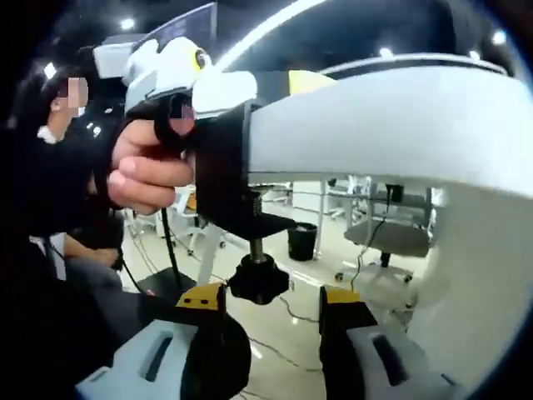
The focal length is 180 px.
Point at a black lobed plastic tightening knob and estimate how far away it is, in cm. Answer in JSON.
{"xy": [256, 282], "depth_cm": 9.4}
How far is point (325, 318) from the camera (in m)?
0.065
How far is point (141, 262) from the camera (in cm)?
112.0
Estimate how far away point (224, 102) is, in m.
0.077
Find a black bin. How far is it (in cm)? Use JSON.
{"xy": [302, 235], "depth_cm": 137.6}
